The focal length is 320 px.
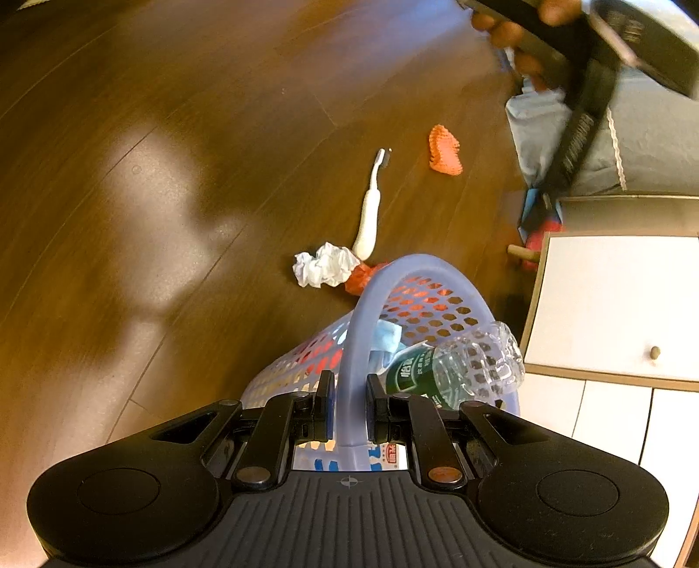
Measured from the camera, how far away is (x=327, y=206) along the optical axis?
373mm

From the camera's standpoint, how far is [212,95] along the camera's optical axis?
268 mm

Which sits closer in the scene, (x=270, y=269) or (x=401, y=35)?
(x=270, y=269)

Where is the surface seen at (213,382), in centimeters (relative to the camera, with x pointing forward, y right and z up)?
(28.7, -12.9, -7.7)

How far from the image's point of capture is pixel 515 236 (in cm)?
84.7

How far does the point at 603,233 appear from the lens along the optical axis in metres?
0.602

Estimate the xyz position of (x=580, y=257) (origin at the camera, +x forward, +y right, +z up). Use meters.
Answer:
(0.615, 0.546, 0.105)

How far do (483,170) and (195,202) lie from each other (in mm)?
665

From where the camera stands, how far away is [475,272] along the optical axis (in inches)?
25.61

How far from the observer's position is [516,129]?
34.44 inches

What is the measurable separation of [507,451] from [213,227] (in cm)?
29.4

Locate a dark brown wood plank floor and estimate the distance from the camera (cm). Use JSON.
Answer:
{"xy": [184, 109], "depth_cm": 25.0}

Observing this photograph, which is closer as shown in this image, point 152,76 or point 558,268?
point 152,76

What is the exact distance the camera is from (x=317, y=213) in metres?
0.364

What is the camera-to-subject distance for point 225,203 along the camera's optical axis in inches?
11.38

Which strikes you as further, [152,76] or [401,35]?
[401,35]

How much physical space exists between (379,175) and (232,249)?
0.795 ft

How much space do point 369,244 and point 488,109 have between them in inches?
26.64
